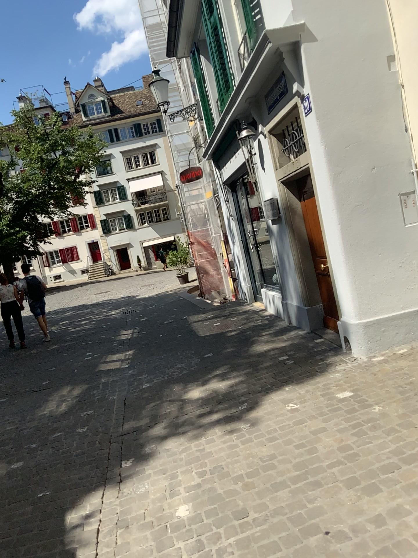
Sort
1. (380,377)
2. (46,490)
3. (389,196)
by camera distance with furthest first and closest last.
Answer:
(389,196), (380,377), (46,490)

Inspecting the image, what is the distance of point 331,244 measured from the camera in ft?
14.2

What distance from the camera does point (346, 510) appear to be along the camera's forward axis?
85.9 inches

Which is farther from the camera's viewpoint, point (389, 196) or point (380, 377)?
point (389, 196)

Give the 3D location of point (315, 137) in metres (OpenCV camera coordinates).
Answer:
(0.95, -1.26, 4.16)

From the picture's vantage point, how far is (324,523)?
213cm

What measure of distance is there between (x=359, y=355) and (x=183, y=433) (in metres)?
1.84

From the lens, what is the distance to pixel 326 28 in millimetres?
4117

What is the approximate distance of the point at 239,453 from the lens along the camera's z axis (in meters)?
3.01

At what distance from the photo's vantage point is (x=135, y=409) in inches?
175

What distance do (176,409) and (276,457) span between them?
153 cm

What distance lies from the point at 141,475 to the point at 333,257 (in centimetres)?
254

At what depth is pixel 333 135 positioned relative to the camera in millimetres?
4176

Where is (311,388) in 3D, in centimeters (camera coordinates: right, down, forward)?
(84, 91, 381)

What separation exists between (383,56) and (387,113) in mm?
502

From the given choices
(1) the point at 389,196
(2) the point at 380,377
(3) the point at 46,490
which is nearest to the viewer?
(3) the point at 46,490

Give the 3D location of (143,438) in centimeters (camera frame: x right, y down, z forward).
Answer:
(-53, 129, 370)

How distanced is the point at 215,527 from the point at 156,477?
2.57 feet

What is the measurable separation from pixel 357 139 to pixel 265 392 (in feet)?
7.88

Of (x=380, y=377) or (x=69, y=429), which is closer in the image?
(x=380, y=377)

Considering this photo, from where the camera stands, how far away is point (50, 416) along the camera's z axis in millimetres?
4777

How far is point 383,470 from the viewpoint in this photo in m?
2.40
